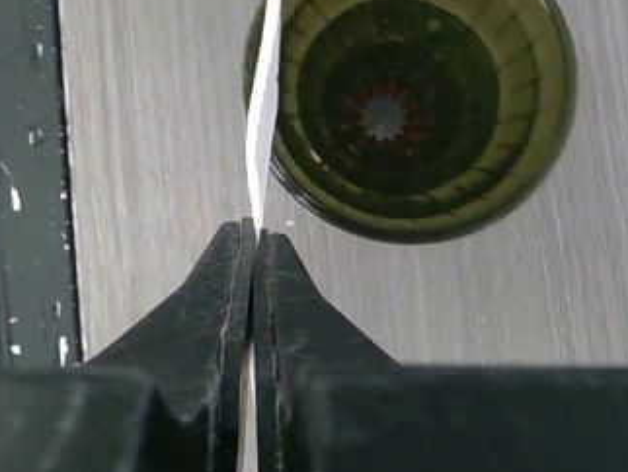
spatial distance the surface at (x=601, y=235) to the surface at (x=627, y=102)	7.8 cm.
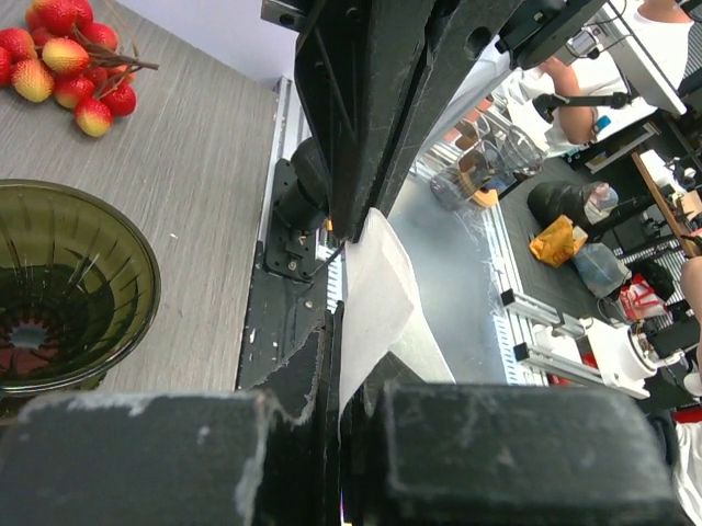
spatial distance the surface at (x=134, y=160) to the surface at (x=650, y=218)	403.1 cm.
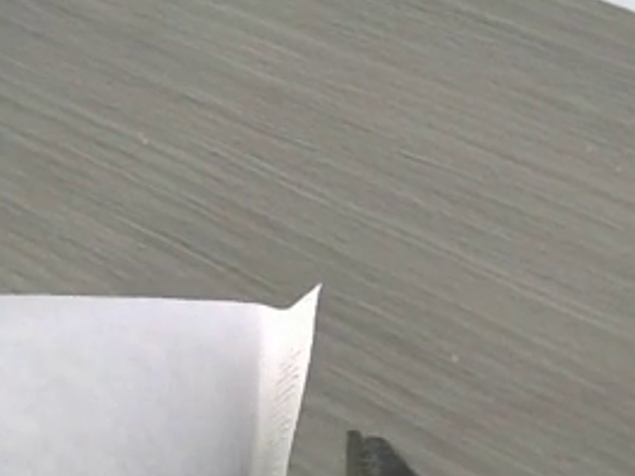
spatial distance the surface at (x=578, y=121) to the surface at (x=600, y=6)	9.0 cm.
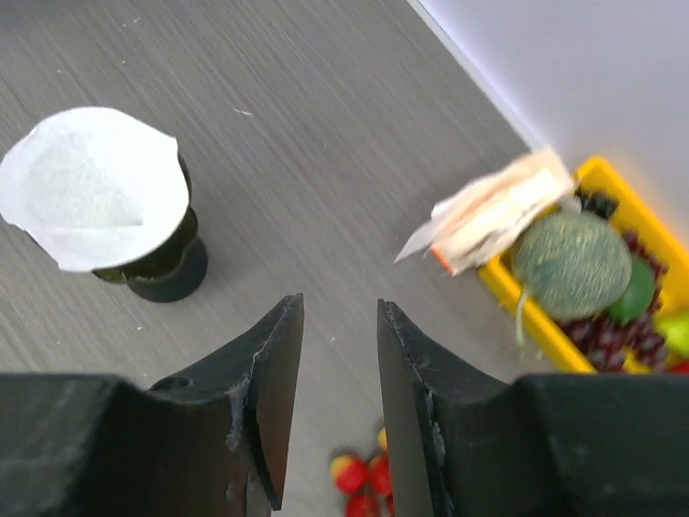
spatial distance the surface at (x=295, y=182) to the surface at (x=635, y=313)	43.9 cm.
